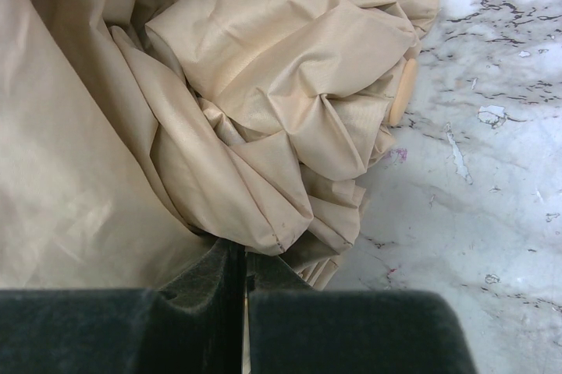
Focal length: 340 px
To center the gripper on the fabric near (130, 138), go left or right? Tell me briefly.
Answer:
Left, I think.
